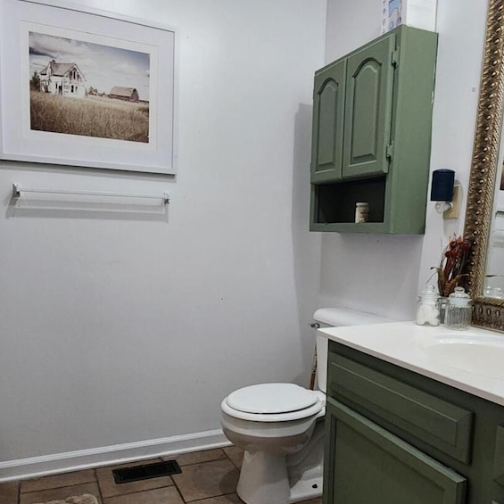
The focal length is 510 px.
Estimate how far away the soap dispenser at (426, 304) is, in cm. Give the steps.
Endpoints: (427, 286), (427, 326)
Real size: about 13.3 cm
Size in the image = 326 - 286 = 40 px
Depth = focal length * real size / size in the image = 510 * 13.3 / 40 = 169.6 cm
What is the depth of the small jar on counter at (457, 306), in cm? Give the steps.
Endpoints: (457, 288), (457, 328)
Real size: about 13.1 cm
Size in the image = 328 - 288 = 40 px
Depth = focal length * real size / size in the image = 510 * 13.1 / 40 = 167.0 cm
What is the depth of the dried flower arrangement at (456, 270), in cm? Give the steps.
Endpoints: (455, 236), (447, 297)
Real size: about 20.9 cm
Size in the image = sqrt((455 - 447)^2 + (297 - 236)^2) = 62 px
Depth = focal length * real size / size in the image = 510 * 20.9 / 62 = 171.9 cm
